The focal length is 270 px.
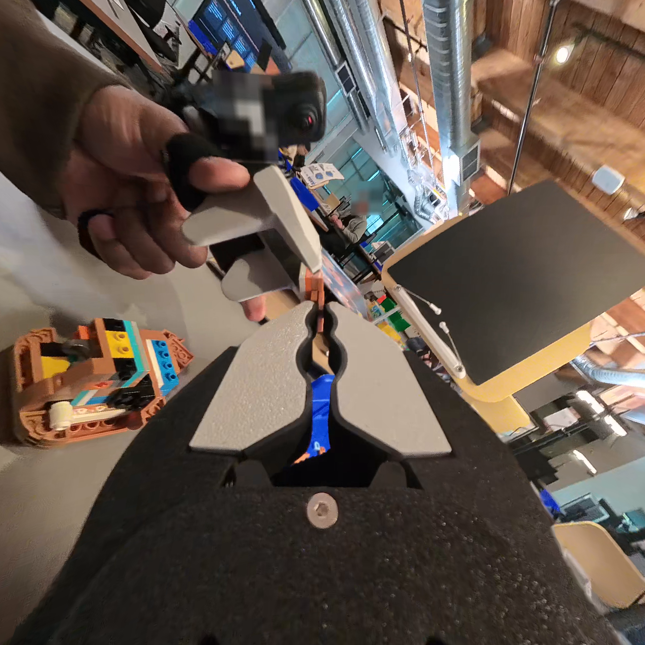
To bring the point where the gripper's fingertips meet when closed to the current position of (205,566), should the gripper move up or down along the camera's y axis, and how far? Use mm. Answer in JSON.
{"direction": "down", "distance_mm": 47}

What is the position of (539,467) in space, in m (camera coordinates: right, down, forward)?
(1.965, 1.311, 2.453)

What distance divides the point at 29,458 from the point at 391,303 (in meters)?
2.144

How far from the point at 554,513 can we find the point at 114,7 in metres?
5.451

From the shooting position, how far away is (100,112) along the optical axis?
147 millimetres

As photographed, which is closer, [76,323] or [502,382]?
[76,323]

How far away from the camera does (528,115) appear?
2.641 m

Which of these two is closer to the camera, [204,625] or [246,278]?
[204,625]

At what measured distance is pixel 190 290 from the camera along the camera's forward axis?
0.295 metres

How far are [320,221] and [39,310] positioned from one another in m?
2.743

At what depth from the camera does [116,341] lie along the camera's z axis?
0.136 m

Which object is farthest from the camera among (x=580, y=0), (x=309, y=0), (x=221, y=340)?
(x=309, y=0)

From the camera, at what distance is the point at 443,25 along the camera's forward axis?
240.0 centimetres

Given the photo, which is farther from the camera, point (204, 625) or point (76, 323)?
point (76, 323)

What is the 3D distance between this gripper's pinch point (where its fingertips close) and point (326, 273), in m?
0.367

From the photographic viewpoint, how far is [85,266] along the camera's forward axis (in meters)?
0.213

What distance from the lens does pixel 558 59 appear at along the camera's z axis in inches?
93.98

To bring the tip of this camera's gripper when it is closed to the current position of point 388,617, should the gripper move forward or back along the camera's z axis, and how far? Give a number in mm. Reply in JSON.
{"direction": "back", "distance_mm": 106}

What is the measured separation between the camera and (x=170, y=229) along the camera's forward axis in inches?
6.59

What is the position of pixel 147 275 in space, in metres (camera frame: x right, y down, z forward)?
(-0.124, -0.033, 0.192)

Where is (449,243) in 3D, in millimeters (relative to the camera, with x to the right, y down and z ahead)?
(263, -165, 562)

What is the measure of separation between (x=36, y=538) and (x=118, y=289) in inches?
6.65

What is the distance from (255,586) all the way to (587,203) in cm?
523.7

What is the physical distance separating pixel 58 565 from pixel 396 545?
0.157 meters

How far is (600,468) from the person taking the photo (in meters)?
4.533

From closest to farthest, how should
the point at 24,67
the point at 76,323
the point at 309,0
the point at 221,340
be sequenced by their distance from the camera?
the point at 24,67 < the point at 76,323 < the point at 221,340 < the point at 309,0

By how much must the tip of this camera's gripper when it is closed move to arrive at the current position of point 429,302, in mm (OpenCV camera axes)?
(211, -31, 390)
